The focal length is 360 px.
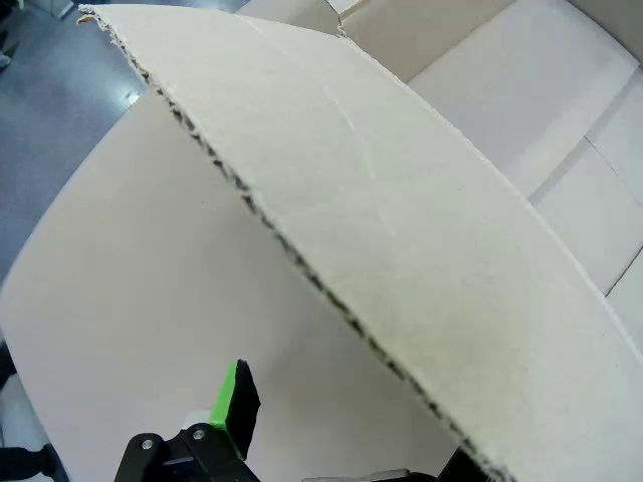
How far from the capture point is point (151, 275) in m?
0.281

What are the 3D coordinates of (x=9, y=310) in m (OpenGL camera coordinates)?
(-0.382, -0.080, -0.323)

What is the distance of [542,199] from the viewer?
0.224 m

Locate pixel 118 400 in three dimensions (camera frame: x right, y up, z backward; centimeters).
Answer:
(-18.4, -14.1, -27.5)

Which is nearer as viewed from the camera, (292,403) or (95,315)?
(292,403)

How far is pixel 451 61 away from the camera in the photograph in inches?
9.74

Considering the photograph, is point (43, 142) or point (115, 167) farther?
point (43, 142)

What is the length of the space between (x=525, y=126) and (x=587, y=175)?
0.061m

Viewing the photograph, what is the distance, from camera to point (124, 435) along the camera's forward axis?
269 mm

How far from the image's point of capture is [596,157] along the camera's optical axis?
0.217 metres

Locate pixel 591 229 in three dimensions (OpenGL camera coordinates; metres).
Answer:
(0.197, 0.012, -0.213)

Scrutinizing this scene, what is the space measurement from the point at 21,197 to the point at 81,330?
6.296ft

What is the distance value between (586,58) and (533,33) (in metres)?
0.053

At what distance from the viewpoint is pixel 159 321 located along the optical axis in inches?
10.78

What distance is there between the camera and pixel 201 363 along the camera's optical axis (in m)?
0.262

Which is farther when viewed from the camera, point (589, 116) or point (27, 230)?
point (27, 230)

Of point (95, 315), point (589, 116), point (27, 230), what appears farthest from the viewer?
point (27, 230)

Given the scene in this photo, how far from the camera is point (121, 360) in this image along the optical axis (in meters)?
0.278

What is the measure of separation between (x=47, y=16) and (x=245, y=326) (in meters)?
2.887

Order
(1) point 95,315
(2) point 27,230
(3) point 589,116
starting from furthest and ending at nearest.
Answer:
(2) point 27,230
(1) point 95,315
(3) point 589,116

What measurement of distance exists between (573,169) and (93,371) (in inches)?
17.46

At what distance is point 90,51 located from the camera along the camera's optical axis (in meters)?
1.550

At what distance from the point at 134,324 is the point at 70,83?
6.620ft
